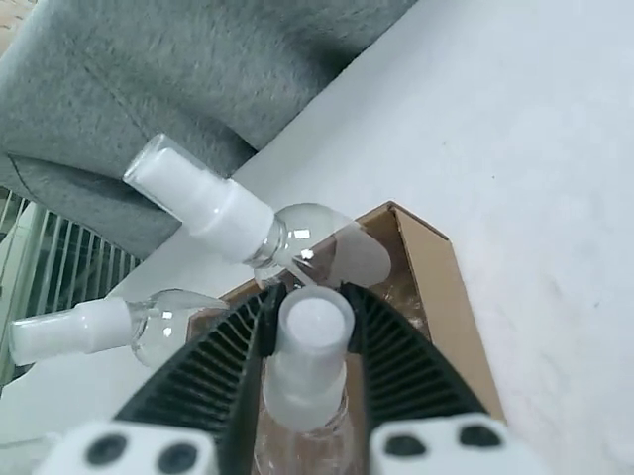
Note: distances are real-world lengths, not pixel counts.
Quick check: how far is the spot at (560, 212) from the spot at (605, 60)? Round it.
8 cm
Quick check: how far is the spot at (414, 248) from the spot at (170, 78)? Round it.
26 cm
Quick check: how far is the spot at (460, 404) from the spot at (129, 78)? Round it.
34 cm
Give me the range from the camera to the spot at (170, 78). Round it.
34 cm
